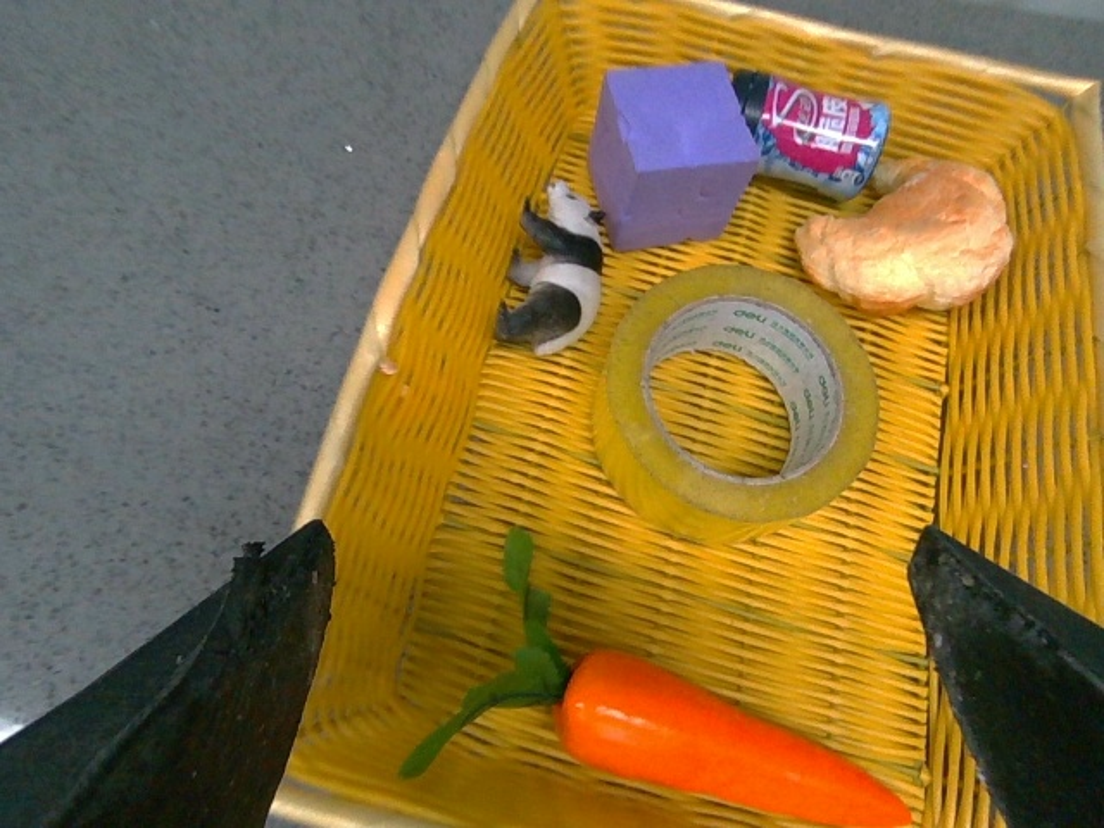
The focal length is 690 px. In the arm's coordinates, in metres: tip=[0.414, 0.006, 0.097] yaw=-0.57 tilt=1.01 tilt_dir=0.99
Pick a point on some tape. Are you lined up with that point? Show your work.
Tape: at (752, 314)
Spot straight below the gripper: (559, 687)
Error right in the image ≈ 0.080 m
Error up in the image ≈ 0.149 m
Image right, in the arm's axes = (cos(yaw), sin(yaw)) = (cos(-0.57), sin(-0.57)) = (0.842, -0.540)
Image up, in the arm's axes = (-sin(yaw), cos(yaw)) = (0.540, 0.842)
Move = error right × image right + error up × image up = 0.080 × (0.842, -0.540) + 0.149 × (0.540, 0.842) = (0.148, 0.082) m
New position = tip + move = (0.414, 0.006) + (0.148, 0.082) = (0.562, 0.088) m
Length of the move = √(0.148² + 0.082²) = 0.169 m
Lined up (within 0.02 m)? 0.169 ≥ 0.02, so no
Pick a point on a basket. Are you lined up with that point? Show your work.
Basket: at (457, 440)
Spot straight below the gripper: (559, 687)
Error right in the image ≈ -0.045 m
Error up in the image ≈ 0.103 m
Image right, in the arm's axes = (cos(yaw), sin(yaw)) = (cos(-0.57), sin(-0.57)) = (0.842, -0.540)
Image up, in the arm's axes = (-sin(yaw), cos(yaw)) = (0.540, 0.842)
Move = error right × image right + error up × image up = -0.045 × (0.842, -0.540) + 0.103 × (0.540, 0.842) = (0.018, 0.111) m
New position = tip + move = (0.414, 0.006) + (0.018, 0.111) = (0.432, 0.117) m
Length of the move = √(0.018² + 0.111²) = 0.112 m
Lined up (within 0.02 m)? 0.112 ≥ 0.02, so no
